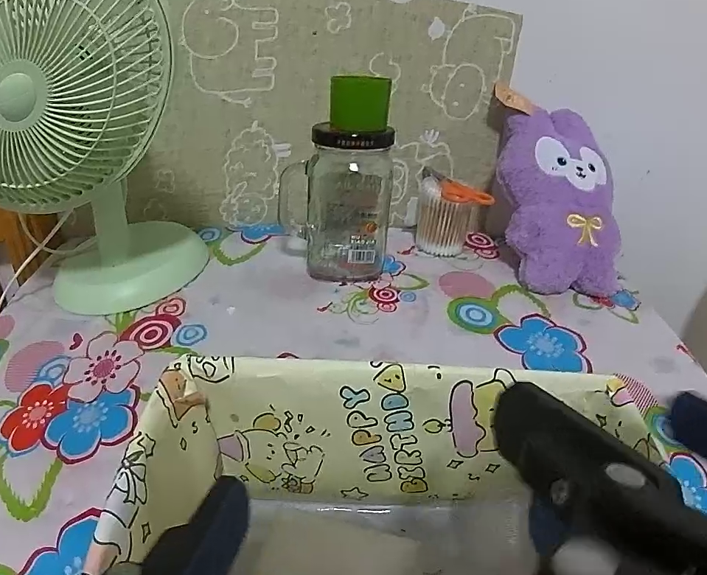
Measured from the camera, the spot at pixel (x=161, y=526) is 0.131 meters away.
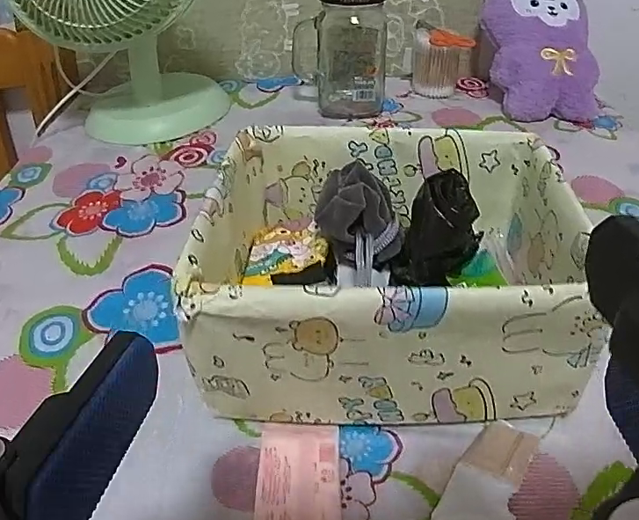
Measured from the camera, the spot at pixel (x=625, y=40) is 0.647 meters away.
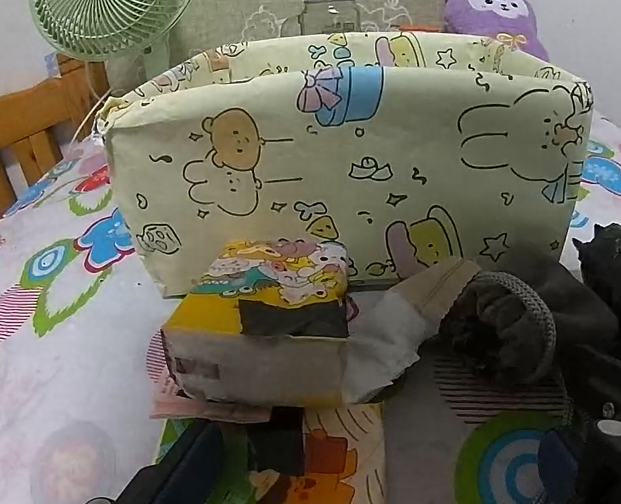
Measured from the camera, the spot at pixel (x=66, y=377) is 0.168 meters away.
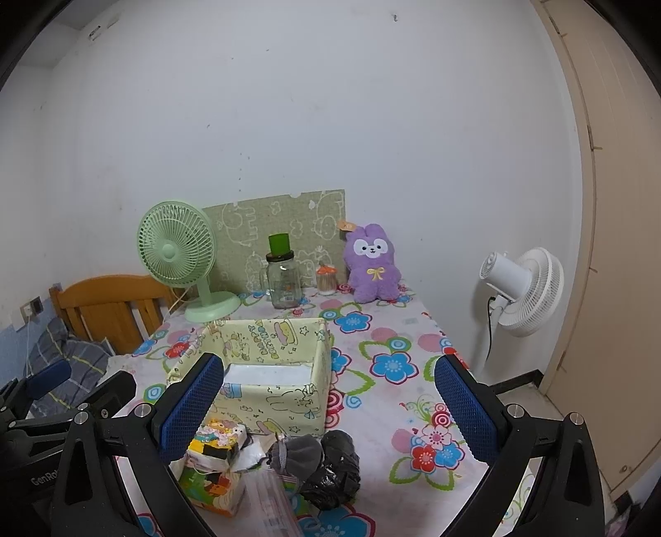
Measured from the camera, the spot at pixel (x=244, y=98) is 0.572 meters away.
